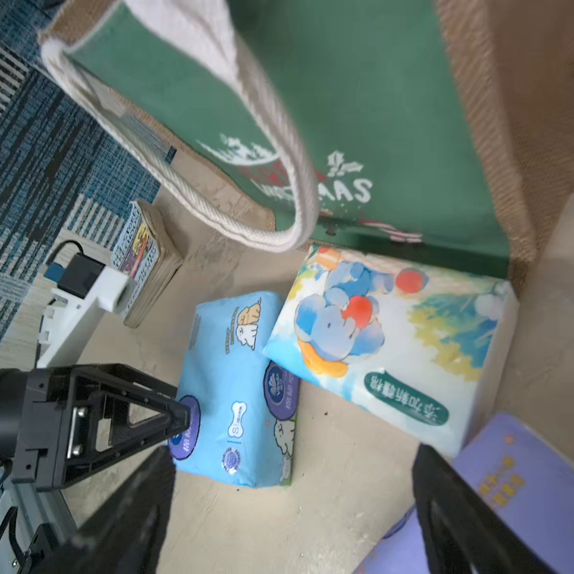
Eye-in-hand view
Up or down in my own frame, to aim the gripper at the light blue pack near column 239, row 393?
Down.
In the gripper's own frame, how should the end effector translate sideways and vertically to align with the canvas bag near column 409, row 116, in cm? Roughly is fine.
Right 4cm, then up 9cm.
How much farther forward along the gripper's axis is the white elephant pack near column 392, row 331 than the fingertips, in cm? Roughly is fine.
About 9cm.
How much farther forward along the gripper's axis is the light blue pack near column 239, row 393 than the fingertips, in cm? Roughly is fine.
About 12cm.
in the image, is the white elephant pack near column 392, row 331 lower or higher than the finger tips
Higher.
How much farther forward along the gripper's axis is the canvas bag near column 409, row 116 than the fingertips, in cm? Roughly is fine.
About 8cm.
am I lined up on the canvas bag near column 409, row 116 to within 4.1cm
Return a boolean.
False
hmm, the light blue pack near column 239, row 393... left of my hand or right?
Left.
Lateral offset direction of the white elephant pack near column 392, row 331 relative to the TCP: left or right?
Right.
